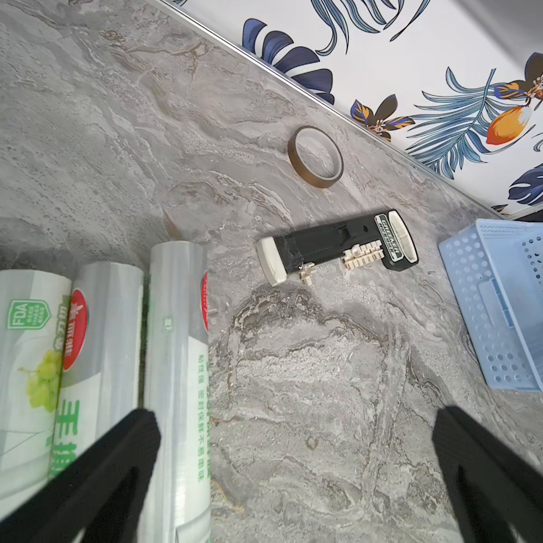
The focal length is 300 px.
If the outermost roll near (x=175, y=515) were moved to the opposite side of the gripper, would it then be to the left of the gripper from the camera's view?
No.
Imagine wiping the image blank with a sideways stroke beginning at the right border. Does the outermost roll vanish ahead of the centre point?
No.
